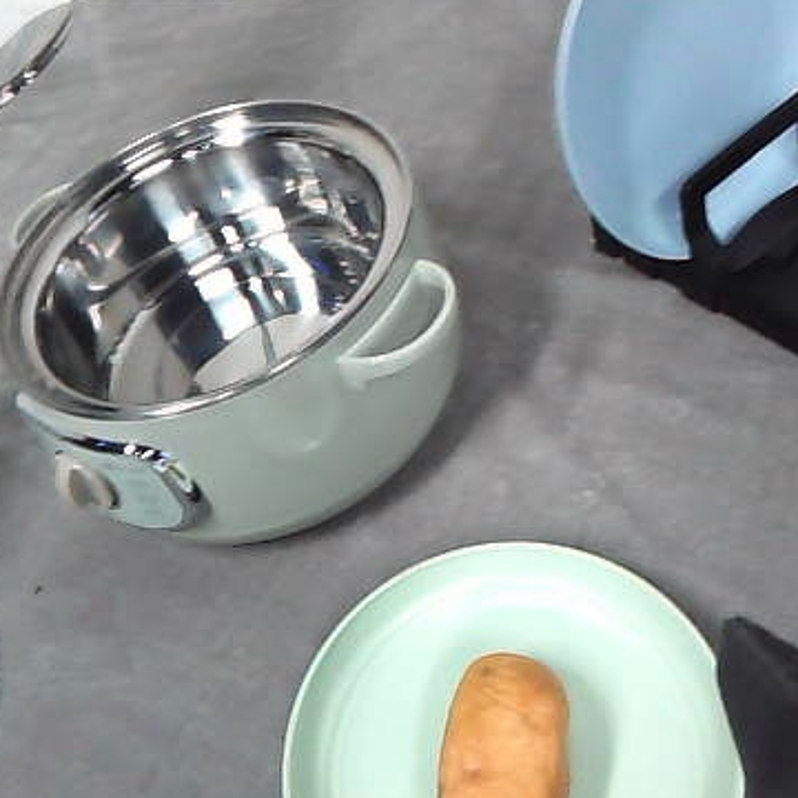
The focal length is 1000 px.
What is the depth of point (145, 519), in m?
0.524
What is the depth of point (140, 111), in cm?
90.9
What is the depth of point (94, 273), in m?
0.601
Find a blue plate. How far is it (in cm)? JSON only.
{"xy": [706, 12], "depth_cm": 56.2}
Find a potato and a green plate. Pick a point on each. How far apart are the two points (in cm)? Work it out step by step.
Potato: at (504, 772), depth ≈ 40.1 cm
Green plate: at (657, 776), depth ≈ 43.0 cm
Gap in the image plane ≈ 7.0 cm
Depth gap = 43.0 - 40.1 = 2.9 cm
Straight-line distance = sqrt(gap in the image plane^2 + depth gap^2) = sqrt(7.0^2 + 2.9^2) = 7.6 cm
